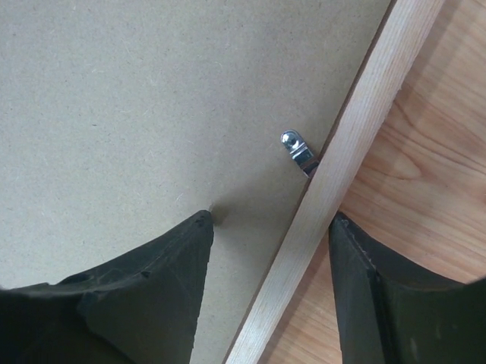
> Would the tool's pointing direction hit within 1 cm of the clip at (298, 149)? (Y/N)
N.
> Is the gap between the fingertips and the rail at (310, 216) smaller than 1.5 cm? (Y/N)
N.
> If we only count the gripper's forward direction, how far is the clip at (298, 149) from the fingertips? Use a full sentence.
In the pointing direction, the distance still to close between the jaws and the clip at (298, 149) is 18 mm.
